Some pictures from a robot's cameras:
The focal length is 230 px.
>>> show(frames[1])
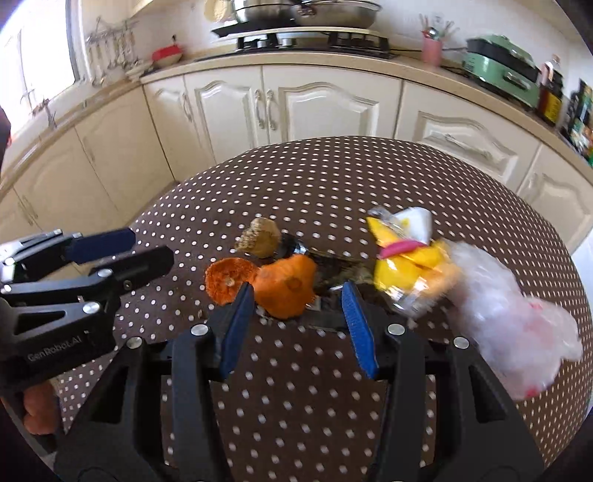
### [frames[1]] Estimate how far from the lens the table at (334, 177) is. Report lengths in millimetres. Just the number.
233

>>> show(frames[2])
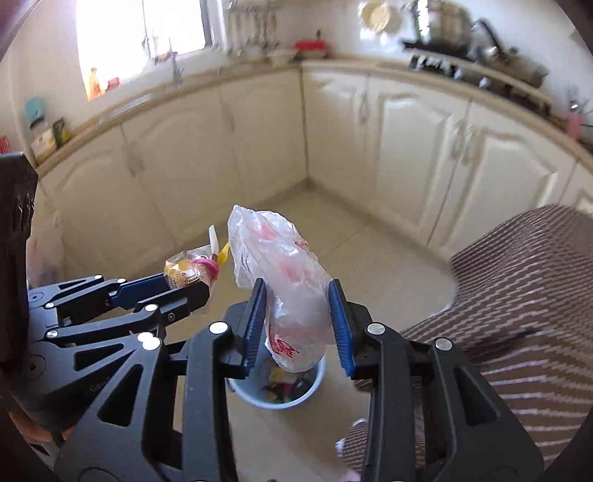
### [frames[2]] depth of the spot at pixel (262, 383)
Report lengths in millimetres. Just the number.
606

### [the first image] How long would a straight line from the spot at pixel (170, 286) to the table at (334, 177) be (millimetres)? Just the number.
187

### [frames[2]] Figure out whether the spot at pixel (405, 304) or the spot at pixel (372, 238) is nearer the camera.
spot at pixel (405, 304)

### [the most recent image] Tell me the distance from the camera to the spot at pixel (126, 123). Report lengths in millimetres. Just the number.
594

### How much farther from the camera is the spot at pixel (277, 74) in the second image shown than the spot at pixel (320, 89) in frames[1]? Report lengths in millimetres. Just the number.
354

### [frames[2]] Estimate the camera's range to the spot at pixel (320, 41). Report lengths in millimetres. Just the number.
1286

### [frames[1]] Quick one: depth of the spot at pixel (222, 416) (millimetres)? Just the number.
92

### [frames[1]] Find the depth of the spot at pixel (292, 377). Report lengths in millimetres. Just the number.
110

